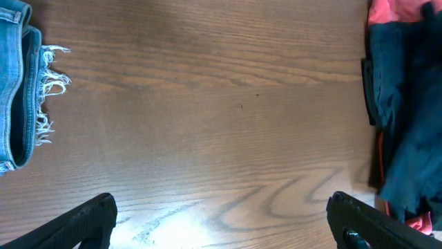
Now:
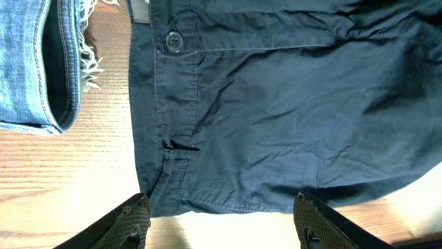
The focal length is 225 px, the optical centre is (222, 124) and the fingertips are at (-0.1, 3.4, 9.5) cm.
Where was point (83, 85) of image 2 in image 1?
[37, 139]
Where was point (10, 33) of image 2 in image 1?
out of view
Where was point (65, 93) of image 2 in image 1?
[22, 145]
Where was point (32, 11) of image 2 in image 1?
[8, 88]
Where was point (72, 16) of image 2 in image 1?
[33, 93]
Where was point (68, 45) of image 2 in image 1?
[28, 111]
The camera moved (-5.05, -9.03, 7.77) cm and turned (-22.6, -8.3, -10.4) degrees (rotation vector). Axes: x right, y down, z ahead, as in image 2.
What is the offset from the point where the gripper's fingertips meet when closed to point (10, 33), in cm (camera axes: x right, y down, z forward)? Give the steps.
Same point in image 1: out of view, so can't triangulate
Depth ~ 13.1 cm
Right of the camera ~ -12.5 cm
Down from the camera ~ -5.4 cm
Offset = (right, down, depth) - fingertips = (-12.5, -5.4, 13.1) - (-0.1, 3.4, 9.5) = (-12.4, -8.8, 3.6) cm
Between the fingers? no
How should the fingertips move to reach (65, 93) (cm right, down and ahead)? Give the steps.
Same point in image 1: (22, 145)
Lens distortion: small
Corrected for the turn = (22, 145) rotated by (22.6, 8.3, 10.4) degrees = (70, 24)
Shift in y = 24 - 93 = -69 px
Pixels from centre = 24 - 124 = -100 px
Depth = (focal length * move down - pixels from centre * move ahead) / shift = (225 * (-9.03) - (-100) * 7.77) / (-69) = (-2031.75 - (-777)) / (-69) = -1254.75 / (-69) = 18.2 cm
Right of the camera ~ -12.9 cm
Down from the camera ~ -2.5 cm
Offset = (right, down, depth) - fingertips = (-12.9, -2.5, 18.2) - (-0.1, 3.4, 9.5) = (-12.8, -5.9, 8.7) cm
Between the fingers? no
